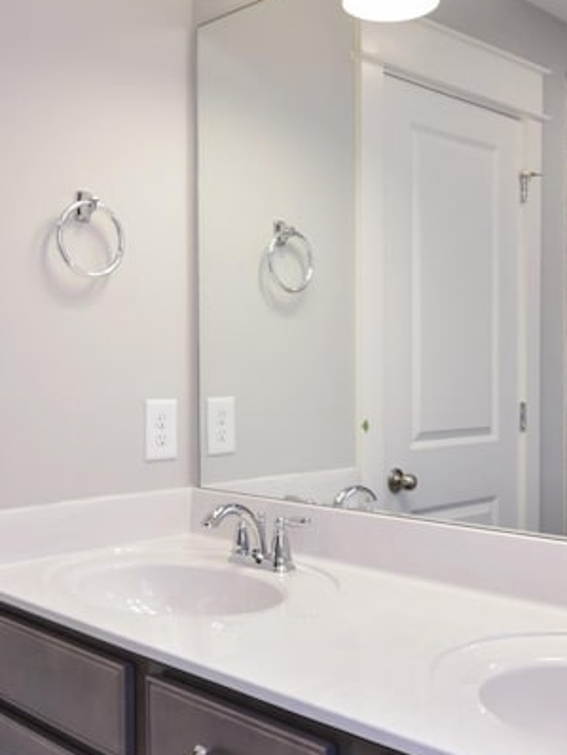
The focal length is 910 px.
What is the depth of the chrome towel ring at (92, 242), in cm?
176.1
